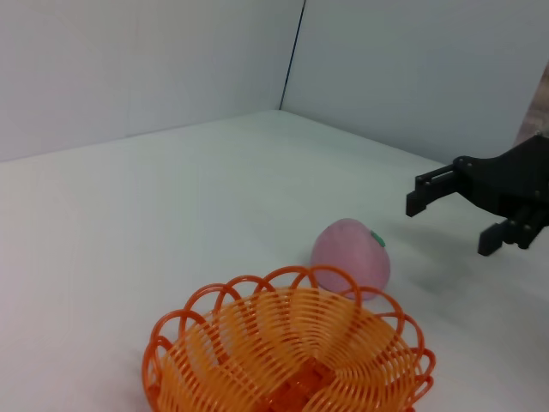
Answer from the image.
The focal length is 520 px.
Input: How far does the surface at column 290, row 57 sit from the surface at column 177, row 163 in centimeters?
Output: About 40.2 cm apart.
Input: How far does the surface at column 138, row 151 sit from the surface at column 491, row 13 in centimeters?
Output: About 53.6 cm apart.
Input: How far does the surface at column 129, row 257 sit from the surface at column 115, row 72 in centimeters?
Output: About 26.4 cm apart.
